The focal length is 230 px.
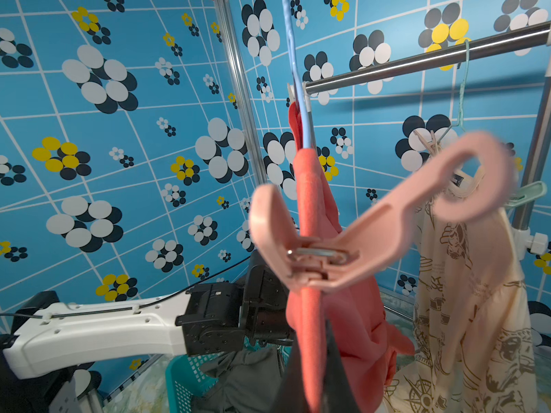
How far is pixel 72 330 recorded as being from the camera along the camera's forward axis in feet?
1.047

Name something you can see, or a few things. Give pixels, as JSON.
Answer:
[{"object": "pink clothespin", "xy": [372, 229]}]

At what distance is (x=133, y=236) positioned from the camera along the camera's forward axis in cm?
76.4

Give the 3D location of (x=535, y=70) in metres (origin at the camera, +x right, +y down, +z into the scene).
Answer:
(0.491, -0.240, 0.369)

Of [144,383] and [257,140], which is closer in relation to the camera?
[144,383]

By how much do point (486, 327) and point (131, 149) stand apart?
33.63 inches

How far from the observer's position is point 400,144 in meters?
0.588

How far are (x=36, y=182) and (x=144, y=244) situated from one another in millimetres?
279

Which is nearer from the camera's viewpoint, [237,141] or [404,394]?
[404,394]

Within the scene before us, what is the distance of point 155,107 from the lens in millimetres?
747

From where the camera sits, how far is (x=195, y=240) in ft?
2.968

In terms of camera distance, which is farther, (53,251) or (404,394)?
(53,251)

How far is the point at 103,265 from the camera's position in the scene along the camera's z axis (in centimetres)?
72.6

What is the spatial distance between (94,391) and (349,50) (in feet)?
3.789

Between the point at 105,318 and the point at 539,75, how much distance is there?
0.802 m

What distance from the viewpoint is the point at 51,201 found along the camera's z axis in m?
0.635

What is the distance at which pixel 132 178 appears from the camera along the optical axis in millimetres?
737

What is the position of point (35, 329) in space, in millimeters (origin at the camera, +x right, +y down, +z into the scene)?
(-284, 138, 321)
